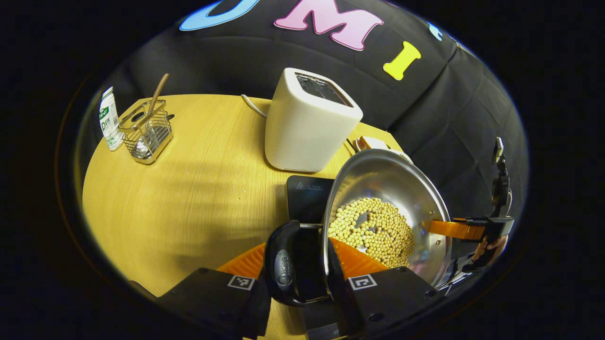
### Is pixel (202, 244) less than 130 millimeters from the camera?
no

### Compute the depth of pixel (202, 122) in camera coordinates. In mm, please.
293 millimeters

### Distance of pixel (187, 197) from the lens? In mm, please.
192 millimeters

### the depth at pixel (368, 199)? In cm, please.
22.9 centimeters

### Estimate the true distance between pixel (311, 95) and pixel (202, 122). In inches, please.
11.3 inches

